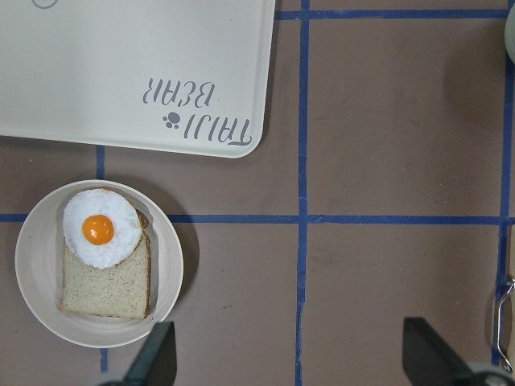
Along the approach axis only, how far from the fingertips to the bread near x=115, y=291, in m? 0.278 m
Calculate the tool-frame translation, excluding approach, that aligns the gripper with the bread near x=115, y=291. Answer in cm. Left: 18.4 cm, down: 9.1 cm
